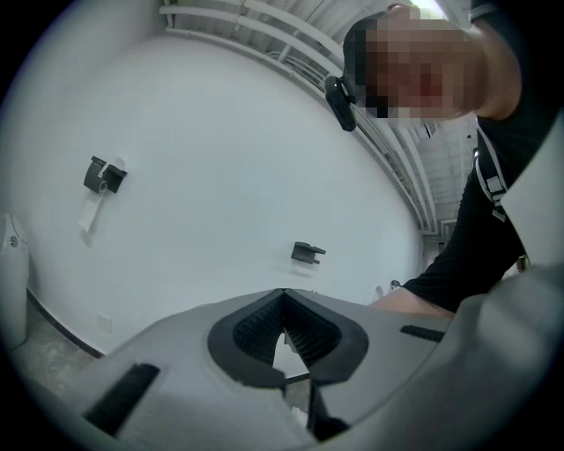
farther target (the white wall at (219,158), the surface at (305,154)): the surface at (305,154)
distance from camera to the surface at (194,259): 52.1 cm
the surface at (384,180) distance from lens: 149.5 cm
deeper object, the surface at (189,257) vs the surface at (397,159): the surface at (397,159)
